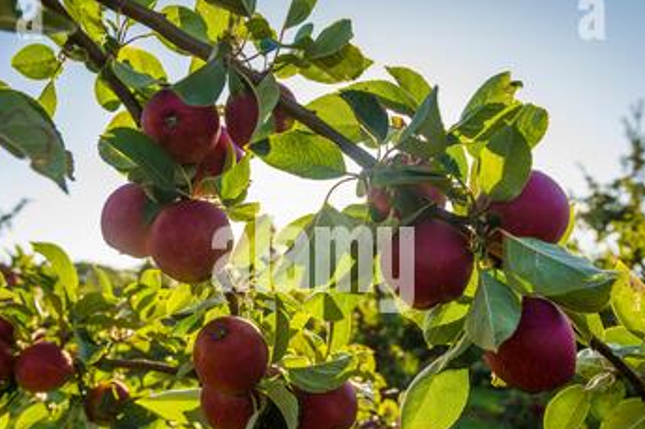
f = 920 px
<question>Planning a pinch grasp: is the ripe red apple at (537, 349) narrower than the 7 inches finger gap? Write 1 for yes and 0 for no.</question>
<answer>1</answer>
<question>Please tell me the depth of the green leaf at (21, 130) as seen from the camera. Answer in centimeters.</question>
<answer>About 64.0 centimeters</answer>
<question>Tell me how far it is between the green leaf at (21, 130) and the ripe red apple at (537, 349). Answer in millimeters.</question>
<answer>About 427 millimeters</answer>
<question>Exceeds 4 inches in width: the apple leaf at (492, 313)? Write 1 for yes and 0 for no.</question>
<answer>0</answer>
